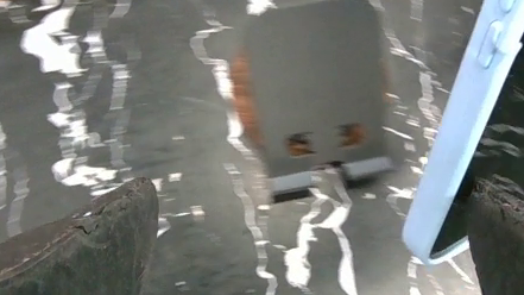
Question: if the hand moves 6.8 centimetres straight ahead, does it still fall short of the small grey phone stand at 316,96
Answer: Yes

